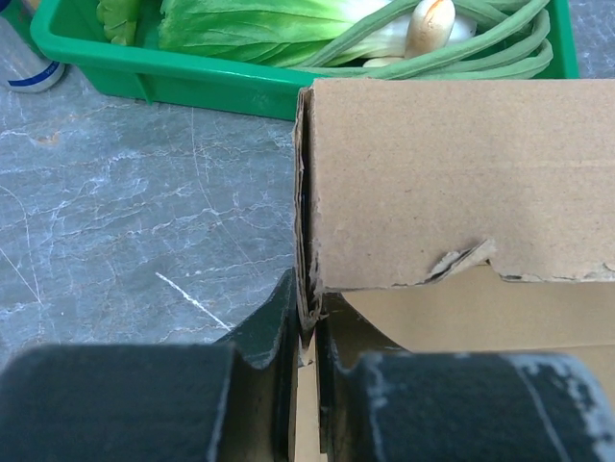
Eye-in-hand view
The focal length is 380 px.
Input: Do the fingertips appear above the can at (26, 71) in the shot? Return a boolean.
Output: False
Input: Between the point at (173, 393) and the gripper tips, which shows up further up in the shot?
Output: The gripper tips
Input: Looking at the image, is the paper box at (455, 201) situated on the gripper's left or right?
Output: right
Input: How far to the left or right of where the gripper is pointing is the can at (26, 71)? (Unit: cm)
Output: left by 20.5
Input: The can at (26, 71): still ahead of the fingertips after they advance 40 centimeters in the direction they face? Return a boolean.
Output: False
